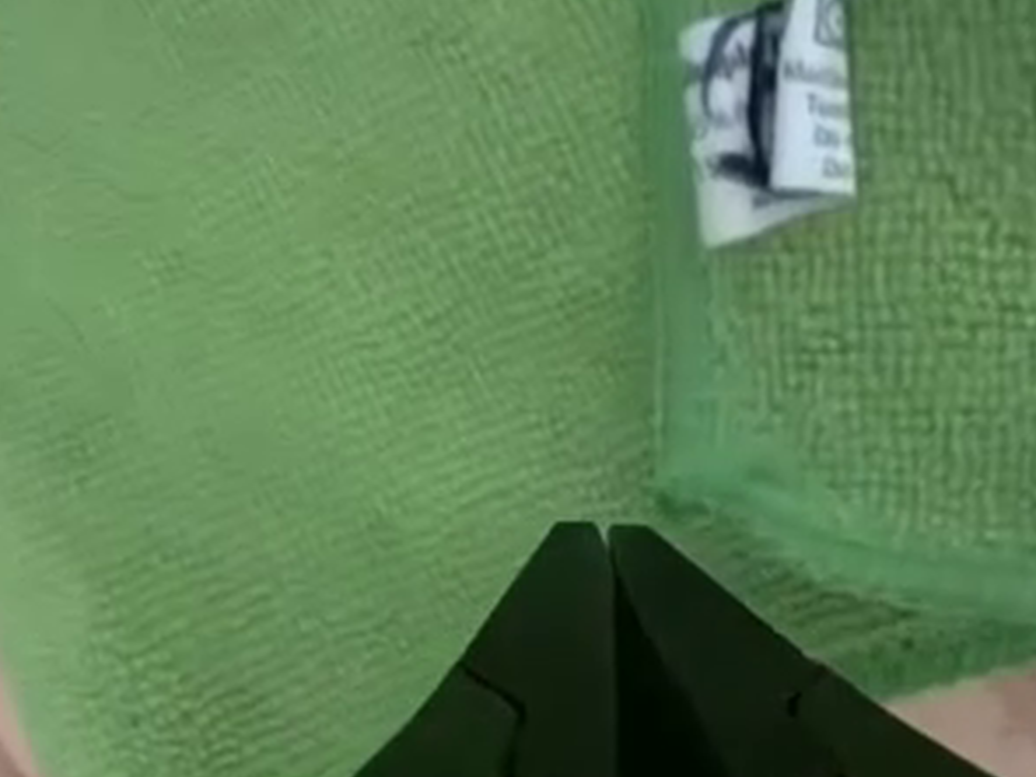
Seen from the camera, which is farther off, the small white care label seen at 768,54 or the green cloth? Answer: the green cloth
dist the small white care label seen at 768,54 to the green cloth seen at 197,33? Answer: 7 centimetres
